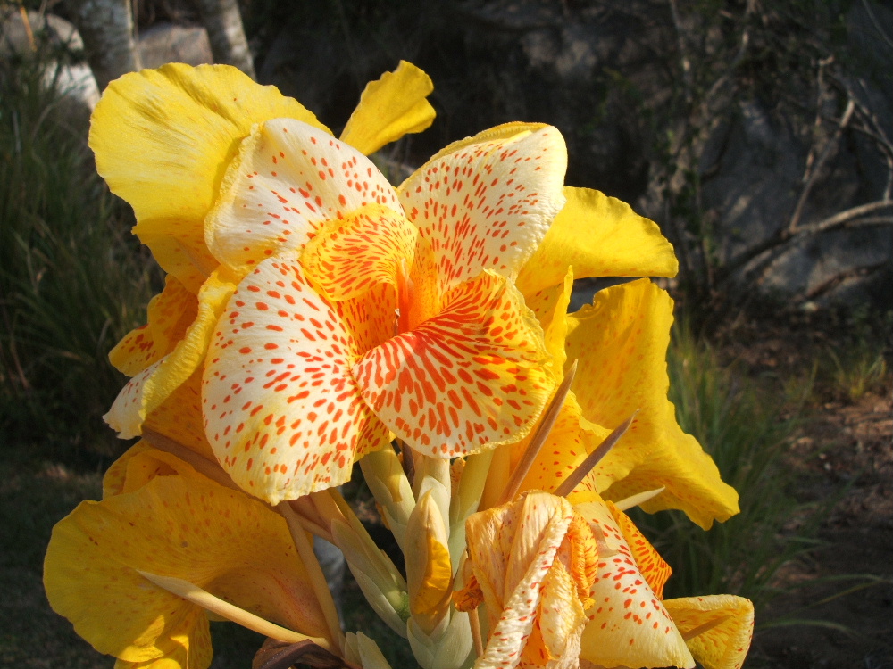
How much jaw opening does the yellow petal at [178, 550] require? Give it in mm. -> Around 45mm
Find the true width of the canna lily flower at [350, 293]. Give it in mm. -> Around 111mm
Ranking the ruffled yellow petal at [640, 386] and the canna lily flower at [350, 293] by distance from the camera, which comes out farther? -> The ruffled yellow petal
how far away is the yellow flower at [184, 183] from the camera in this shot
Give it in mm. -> Around 300mm
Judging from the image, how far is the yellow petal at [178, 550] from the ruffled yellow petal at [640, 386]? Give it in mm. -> Around 135mm
